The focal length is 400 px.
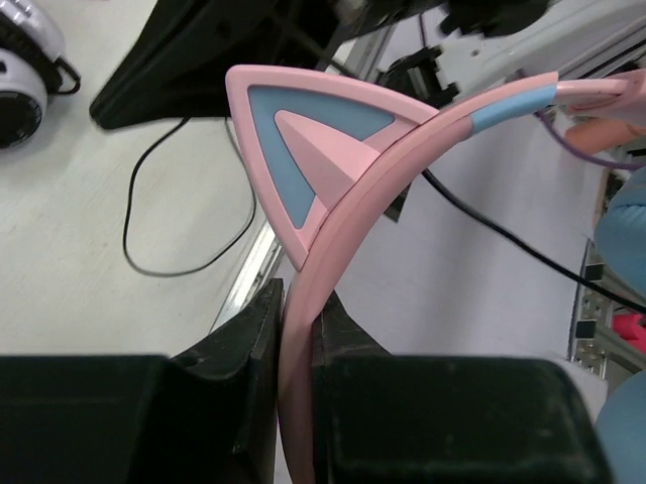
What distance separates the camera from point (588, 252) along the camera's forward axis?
0.724m

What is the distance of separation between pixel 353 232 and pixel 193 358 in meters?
0.048

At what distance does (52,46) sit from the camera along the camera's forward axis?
1.141ft

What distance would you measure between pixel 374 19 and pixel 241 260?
0.312m

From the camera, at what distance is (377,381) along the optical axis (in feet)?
0.110

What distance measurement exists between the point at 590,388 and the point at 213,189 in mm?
673

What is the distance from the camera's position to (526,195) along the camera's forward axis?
2.236ft

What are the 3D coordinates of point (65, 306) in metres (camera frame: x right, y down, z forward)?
(-0.238, 0.057, 0.373)

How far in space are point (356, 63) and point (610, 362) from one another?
668mm

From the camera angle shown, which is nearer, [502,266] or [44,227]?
[44,227]

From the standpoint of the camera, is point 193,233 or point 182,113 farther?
point 193,233

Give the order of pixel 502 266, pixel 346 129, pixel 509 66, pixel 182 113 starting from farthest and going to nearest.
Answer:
pixel 502 266
pixel 509 66
pixel 182 113
pixel 346 129

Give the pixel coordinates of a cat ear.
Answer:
[304,151]

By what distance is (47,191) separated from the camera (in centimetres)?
38.6

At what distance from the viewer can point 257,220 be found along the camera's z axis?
1.542 feet

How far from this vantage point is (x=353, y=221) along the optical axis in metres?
0.099

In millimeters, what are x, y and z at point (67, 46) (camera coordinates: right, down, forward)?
(-266, -214, 420)

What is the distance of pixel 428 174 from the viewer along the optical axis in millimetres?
592
